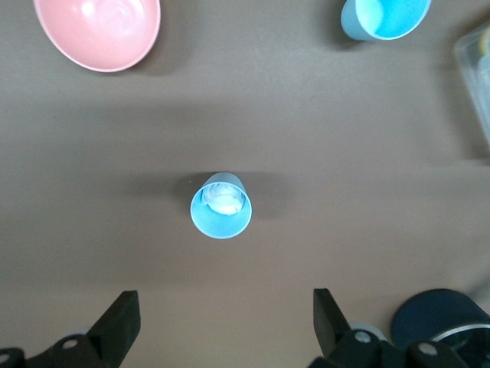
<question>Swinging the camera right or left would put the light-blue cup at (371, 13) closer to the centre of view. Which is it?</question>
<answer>Right.</answer>
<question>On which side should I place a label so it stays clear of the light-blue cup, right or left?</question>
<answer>Left.</answer>
